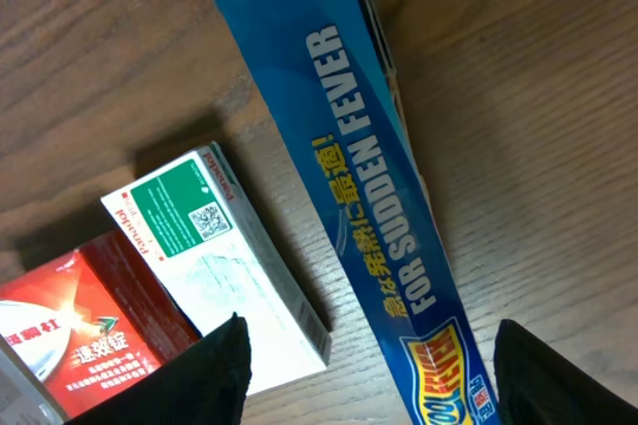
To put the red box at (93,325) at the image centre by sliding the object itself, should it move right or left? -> right
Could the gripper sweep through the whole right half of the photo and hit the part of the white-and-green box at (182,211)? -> no
